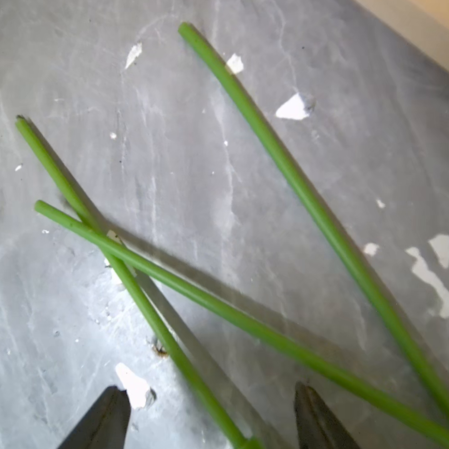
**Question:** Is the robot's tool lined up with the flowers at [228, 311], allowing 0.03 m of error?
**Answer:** Yes.

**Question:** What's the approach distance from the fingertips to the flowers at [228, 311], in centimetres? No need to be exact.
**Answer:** About 2 cm.

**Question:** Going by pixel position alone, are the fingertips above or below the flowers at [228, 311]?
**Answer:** Below.

